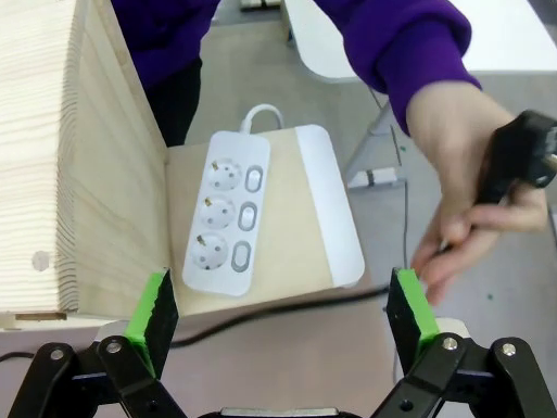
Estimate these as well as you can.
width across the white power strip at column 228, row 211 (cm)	6.8
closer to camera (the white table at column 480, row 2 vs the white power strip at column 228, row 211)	white power strip
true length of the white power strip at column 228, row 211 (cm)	17.3
